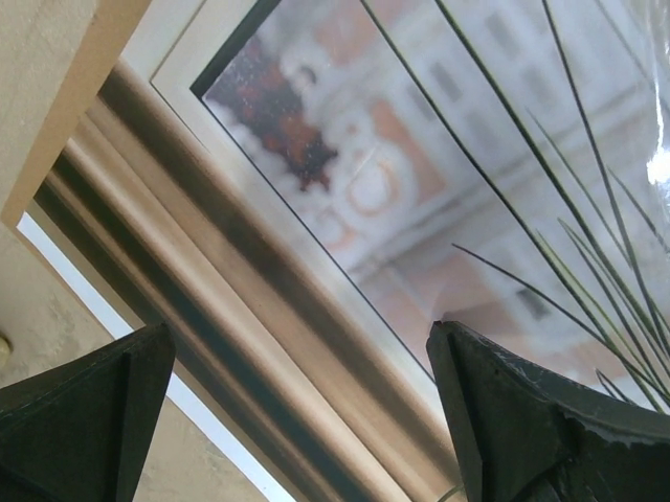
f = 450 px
> Which is more close to camera, the spot at column 598, row 271 or the spot at column 37, row 298?
The spot at column 598, row 271.
> What depth does the camera see the spot at column 561, row 437 at?
Roughly 3 inches.
> how far away is the spot at column 2, row 318 from the camera in this shot
Roughly 10 inches.
> Which of these is closer to the viewer: the spot at column 58, row 356 or the spot at column 407, row 78?
The spot at column 407, row 78.
